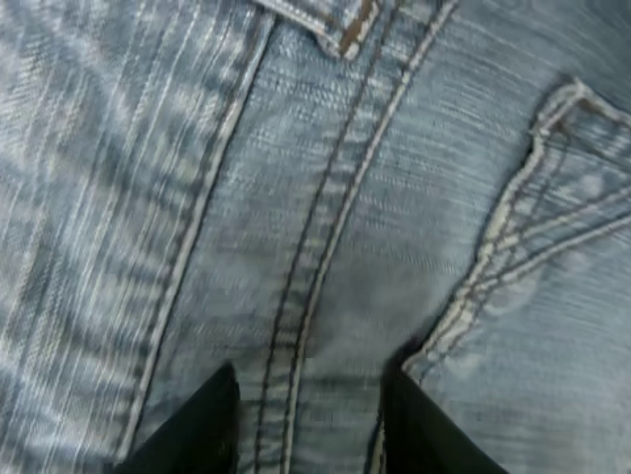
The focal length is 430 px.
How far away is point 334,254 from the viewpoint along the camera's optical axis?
100mm

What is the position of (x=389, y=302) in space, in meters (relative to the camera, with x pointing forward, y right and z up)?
(0.107, 0.019, -0.016)

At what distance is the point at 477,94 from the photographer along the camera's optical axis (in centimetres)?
9.8

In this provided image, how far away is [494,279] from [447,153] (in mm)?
37

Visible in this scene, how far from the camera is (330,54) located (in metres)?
0.085

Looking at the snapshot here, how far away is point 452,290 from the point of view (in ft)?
0.364

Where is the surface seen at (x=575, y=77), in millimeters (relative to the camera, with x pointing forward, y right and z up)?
(102, 63, 39)

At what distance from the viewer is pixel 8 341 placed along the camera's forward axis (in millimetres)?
84

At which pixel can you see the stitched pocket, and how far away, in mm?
(604, 265), 124 mm

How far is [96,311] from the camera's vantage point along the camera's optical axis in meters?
0.088

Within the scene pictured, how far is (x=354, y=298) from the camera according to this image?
10.4 cm

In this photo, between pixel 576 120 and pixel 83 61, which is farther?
pixel 576 120

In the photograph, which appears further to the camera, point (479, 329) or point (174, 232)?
point (479, 329)

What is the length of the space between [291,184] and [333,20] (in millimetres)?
34

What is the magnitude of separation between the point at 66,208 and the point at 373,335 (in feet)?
0.243

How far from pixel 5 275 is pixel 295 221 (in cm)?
5.8

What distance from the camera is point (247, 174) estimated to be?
0.090m
